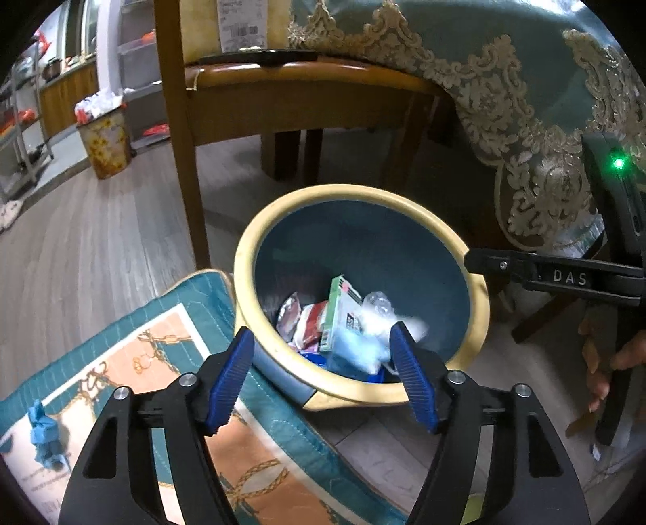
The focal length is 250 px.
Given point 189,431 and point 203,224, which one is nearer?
point 189,431

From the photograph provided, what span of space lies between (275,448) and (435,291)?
0.873 ft

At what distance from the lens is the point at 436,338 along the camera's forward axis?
0.905 feet

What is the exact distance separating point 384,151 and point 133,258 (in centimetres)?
108.5

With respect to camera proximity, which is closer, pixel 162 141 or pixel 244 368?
pixel 244 368

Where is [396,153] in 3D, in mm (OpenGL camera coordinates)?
(121, 187, -370)

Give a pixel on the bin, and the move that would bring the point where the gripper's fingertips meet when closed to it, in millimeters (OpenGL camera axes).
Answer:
[478,299], offset (161, 1, -90)

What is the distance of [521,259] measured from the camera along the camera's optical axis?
0.12 metres

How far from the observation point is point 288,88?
0.21 m

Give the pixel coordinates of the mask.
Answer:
(351, 355)

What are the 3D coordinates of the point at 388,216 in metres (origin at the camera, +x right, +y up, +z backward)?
(0.086, 0.067, -0.322)

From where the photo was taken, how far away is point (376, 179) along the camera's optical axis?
33.88 inches

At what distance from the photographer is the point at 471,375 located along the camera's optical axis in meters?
0.43

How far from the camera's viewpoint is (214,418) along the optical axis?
6.2 centimetres

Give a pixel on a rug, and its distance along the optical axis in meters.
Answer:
[161, 347], 0.175 meters

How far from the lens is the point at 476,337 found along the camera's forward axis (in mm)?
191

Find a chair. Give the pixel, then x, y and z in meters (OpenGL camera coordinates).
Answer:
(307,93), at (-0.018, 0.190, -0.223)

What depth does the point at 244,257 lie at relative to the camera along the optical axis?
0.701 feet

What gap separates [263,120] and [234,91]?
52 millimetres

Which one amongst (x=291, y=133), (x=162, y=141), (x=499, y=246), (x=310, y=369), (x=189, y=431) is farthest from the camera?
(x=162, y=141)

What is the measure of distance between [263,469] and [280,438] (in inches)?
1.17
